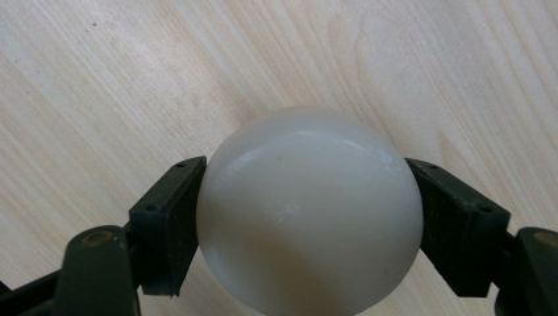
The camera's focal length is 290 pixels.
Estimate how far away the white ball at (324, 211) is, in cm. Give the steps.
Real span: about 6.2 cm
Edges: (198, 211), (421, 211)
Apparent span = 421 - 198 = 223 px
Distance from the camera = focal length * real span / apparent span = 290 * 6.2 / 223 = 8.1 cm
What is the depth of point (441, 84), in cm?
14.0
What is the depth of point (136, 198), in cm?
16.0
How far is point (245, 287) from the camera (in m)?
0.08
